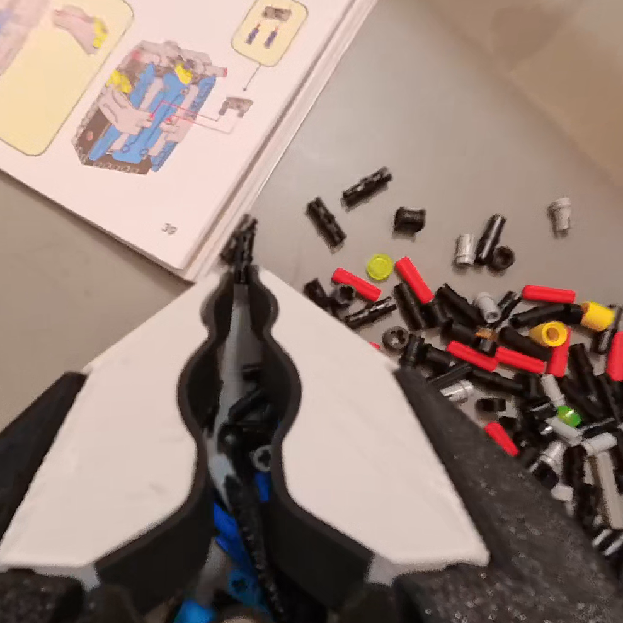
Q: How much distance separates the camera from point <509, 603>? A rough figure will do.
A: 0.06 m
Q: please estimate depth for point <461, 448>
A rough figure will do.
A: 0.08 m
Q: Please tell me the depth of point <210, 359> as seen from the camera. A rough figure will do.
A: 0.10 m
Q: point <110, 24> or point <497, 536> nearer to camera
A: point <497, 536>
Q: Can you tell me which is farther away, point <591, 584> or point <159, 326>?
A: point <159, 326>
